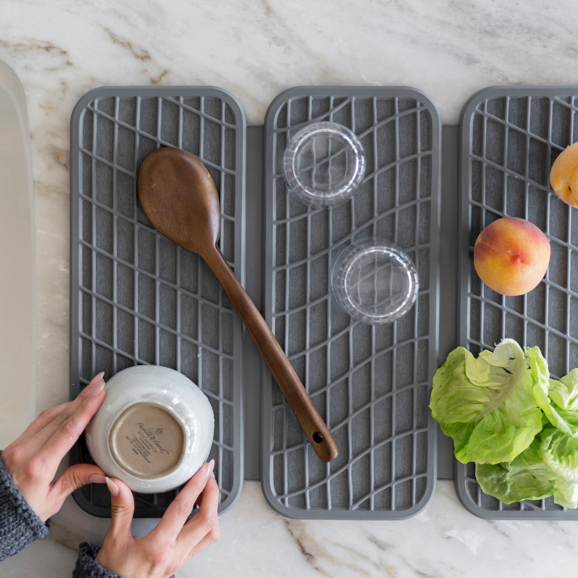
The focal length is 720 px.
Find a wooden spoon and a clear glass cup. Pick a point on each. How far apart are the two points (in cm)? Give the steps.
Wooden spoon: at (199, 233), depth ≈ 64.2 cm
Clear glass cup: at (375, 281), depth ≈ 66.1 cm
Gap across the image ≈ 16.5 cm
Depth gap = 66.1 - 64.2 = 1.9 cm
Distance = sqrt(gap across the image^2 + depth gap^2) = sqrt(16.5^2 + 1.9^2) = 16.6 cm
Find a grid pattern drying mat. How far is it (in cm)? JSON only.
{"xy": [151, 269], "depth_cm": 66.0}
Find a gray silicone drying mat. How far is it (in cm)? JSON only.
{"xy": [336, 344], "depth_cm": 66.5}
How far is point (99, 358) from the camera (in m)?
0.66
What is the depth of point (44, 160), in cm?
66.7
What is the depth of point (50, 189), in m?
0.67
